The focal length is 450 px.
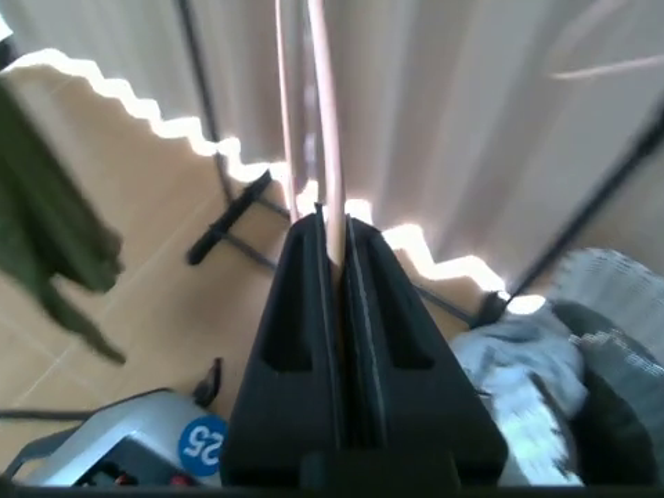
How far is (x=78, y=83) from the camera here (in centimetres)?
149.2

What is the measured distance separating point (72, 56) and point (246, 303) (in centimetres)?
86.8

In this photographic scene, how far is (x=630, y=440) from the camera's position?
928 mm

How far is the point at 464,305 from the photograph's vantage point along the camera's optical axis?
3.757ft

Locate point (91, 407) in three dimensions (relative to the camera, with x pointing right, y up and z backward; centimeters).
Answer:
(-57.0, -37.7, -101.7)

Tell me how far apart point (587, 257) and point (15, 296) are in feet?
4.40

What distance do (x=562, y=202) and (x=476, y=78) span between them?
318 mm

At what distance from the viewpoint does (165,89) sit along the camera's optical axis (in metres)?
1.18

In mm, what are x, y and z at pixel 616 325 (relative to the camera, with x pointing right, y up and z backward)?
(509, -138, -835)

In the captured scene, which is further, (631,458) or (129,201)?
(129,201)

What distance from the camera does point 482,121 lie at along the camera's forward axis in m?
0.83

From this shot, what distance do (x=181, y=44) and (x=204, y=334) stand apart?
69.4 cm

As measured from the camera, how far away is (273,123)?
108.7cm

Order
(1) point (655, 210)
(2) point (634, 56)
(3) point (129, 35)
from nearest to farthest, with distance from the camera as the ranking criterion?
1. (2) point (634, 56)
2. (1) point (655, 210)
3. (3) point (129, 35)

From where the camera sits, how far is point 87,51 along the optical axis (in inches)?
45.85

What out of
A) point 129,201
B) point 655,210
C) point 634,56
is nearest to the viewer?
point 634,56

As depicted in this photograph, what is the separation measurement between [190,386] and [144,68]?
817mm

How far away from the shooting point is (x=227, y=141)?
4.022 feet

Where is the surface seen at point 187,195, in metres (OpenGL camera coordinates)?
(-0.426, 0.156, -1.291)

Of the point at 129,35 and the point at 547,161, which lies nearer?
the point at 547,161

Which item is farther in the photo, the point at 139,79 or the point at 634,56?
the point at 139,79

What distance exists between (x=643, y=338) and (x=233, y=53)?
0.93 metres

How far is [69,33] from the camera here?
1.12 metres
